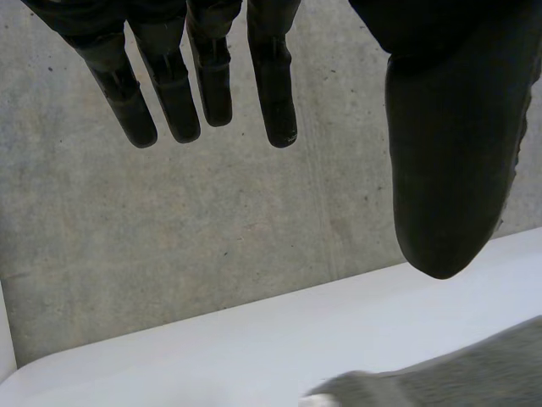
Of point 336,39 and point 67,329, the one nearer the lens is point 67,329.
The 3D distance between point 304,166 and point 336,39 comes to 28.1 cm.
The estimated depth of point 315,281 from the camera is 66.3 cm.
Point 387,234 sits 70.9 cm from the camera.
